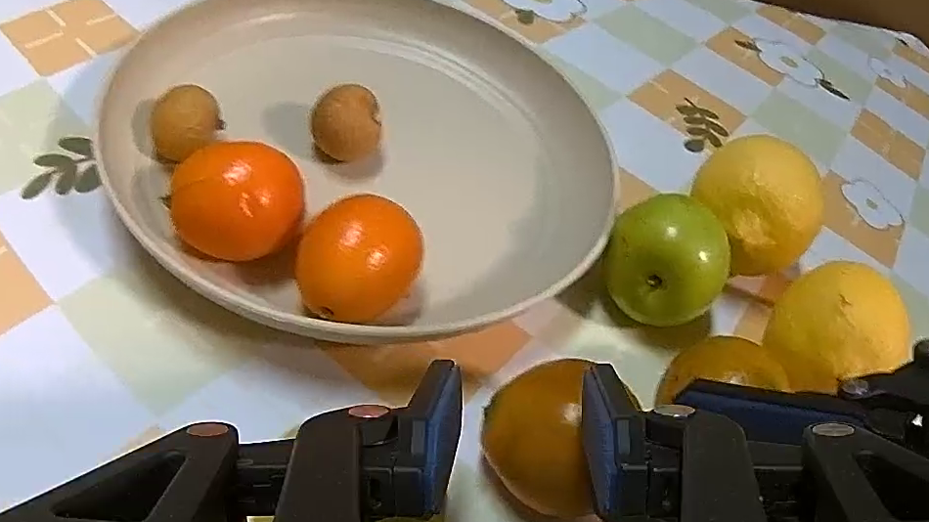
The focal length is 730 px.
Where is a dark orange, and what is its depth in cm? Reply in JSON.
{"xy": [239, 195], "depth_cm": 20.7}
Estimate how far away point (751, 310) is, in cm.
28.6
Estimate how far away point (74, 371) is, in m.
0.183
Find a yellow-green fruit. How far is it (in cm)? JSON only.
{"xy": [728, 359], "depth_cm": 21.3}
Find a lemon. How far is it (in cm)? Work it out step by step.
Position in the image: (760, 187)
Endpoints: (732, 139), (794, 260)
Span in the image = √((794 - 732)² + (260 - 139)²) = 136 px
True span ≈ 5.4 cm
Distance from the camera = focal length · true span / span in the image = 730 · 5.4 / 136 = 29.0 cm
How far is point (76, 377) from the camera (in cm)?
18.2
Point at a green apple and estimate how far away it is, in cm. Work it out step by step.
Position in the image: (668, 257)
Endpoints: (667, 194), (667, 326)
Span in the image = 326 - 194 = 132 px
True span ≈ 4.6 cm
Distance from the camera = focal length · true span / span in the image = 730 · 4.6 / 132 = 25.4 cm
